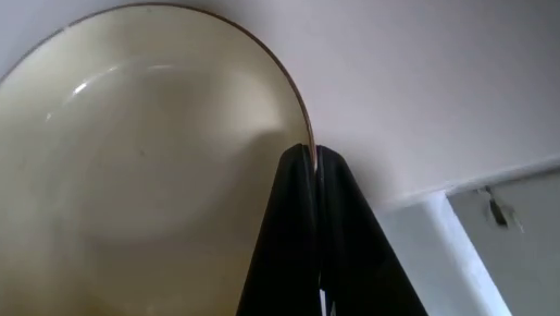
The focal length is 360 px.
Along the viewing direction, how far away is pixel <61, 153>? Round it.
0.17m
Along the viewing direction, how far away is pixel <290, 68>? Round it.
0.17m
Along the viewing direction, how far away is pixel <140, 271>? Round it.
0.16m
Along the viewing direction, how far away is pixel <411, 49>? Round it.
0.17m
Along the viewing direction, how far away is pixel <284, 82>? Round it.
0.14m
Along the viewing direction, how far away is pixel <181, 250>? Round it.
0.16m
